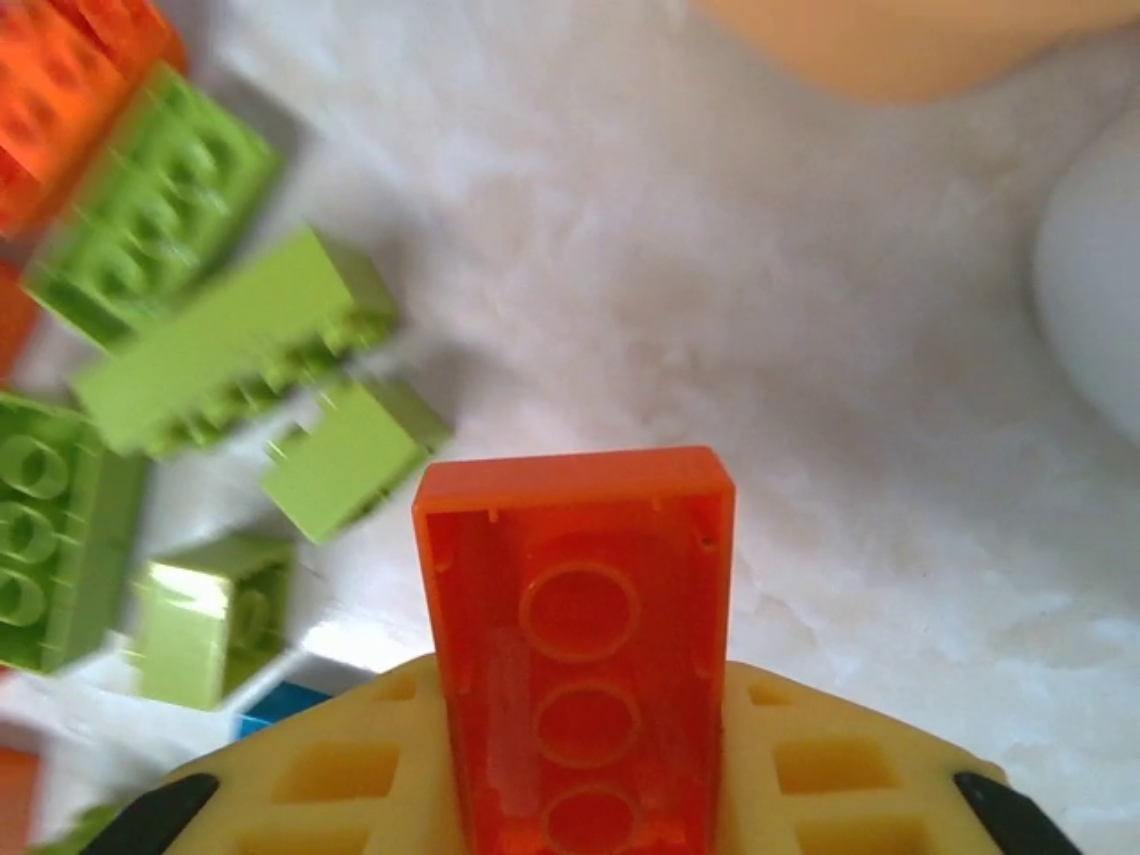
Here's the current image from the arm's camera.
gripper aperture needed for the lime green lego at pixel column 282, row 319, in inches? 1.2 inches, roughly.
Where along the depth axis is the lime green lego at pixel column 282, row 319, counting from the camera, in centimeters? The lime green lego at pixel column 282, row 319 sits about 14.4 centimeters away.
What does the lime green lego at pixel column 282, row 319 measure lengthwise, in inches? I make the lime green lego at pixel column 282, row 319 about 2.7 inches.
